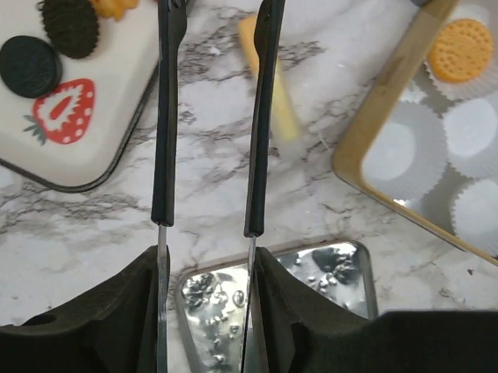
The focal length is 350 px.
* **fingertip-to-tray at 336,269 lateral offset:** 4 inches right
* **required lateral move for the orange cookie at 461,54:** right
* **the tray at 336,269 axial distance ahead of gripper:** 3 inches
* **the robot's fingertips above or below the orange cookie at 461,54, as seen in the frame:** below
